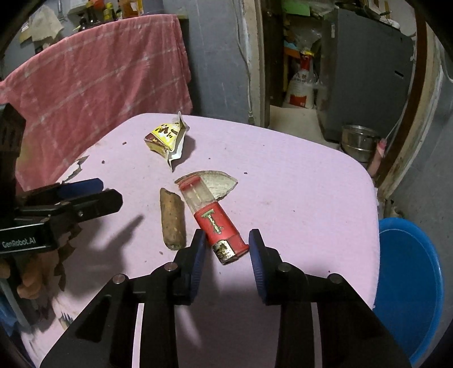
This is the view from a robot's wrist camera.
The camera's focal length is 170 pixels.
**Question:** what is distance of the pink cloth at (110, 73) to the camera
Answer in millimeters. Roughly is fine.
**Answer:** 267 millimetres

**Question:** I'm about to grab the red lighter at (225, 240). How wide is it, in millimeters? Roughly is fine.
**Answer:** 22 millimetres

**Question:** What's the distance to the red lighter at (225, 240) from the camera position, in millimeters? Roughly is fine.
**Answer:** 120 millimetres

